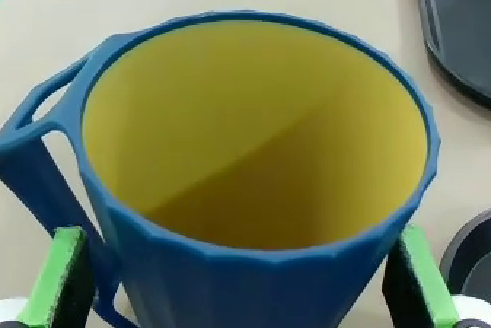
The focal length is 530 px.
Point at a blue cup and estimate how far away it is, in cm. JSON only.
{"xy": [257, 150], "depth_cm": 16.6}
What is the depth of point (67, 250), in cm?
11.5
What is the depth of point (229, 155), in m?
0.167
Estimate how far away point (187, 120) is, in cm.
15.3
